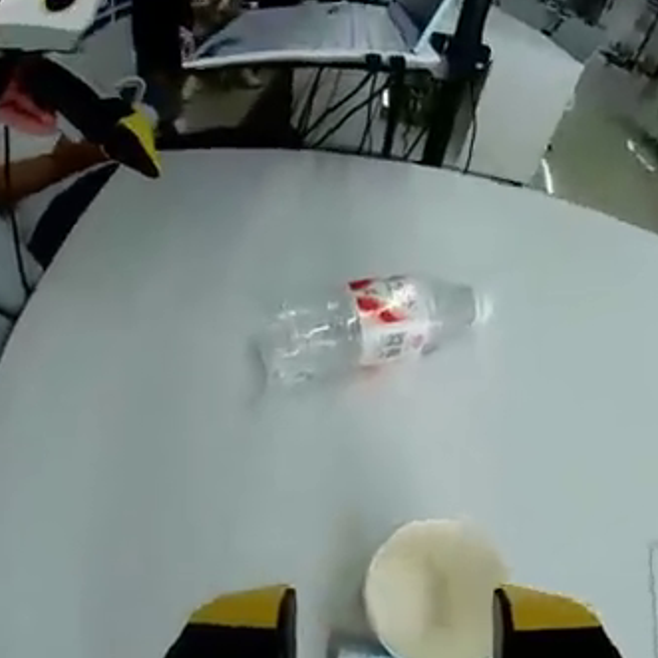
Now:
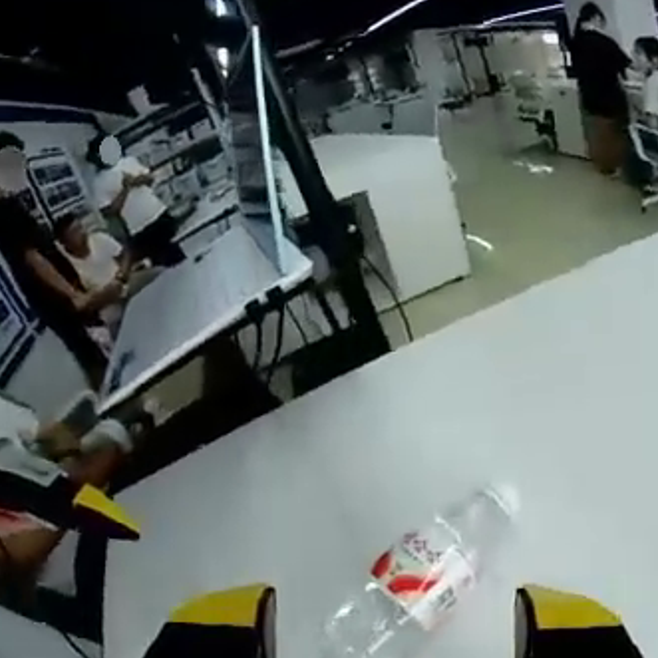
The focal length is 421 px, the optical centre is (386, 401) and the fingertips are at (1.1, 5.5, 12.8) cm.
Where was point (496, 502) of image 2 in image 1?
[474, 304]
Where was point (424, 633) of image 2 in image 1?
[357, 366]
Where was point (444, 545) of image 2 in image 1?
[419, 299]
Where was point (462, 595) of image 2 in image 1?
[407, 352]
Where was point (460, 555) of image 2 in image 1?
[426, 317]
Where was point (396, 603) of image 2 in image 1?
[354, 313]
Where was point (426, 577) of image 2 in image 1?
[390, 310]
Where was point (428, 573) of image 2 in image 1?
[394, 309]
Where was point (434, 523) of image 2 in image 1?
[419, 282]
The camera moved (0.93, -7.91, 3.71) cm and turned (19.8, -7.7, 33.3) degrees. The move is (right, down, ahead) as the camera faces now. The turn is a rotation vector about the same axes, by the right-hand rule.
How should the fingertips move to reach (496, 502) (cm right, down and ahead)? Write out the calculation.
Match in image 1: (474, 304)
Lens distortion: too large to triangulate
Depth by eye ≈ 27.4 cm
Right of the camera ≈ 7.5 cm
Down from the camera ≈ 6.9 cm
Offset = (right, down, depth) − fingertips = (7.5, 6.9, 27.4) − (1.1, 5.5, 12.8) = (6.4, 1.4, 14.6) cm
Between the fingers? no
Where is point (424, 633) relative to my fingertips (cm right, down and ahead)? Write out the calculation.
Match in image 1: (357, 366)
Lens distortion: too large to triangulate
Depth by eye ≈ 24.3 cm
Right of the camera ≈ 2.5 cm
Down from the camera ≈ 15.1 cm
Offset = (right, down, depth) − fingertips = (2.5, 15.1, 24.3) − (1.1, 5.5, 12.8) = (1.4, 9.6, 11.5) cm
Between the fingers? no
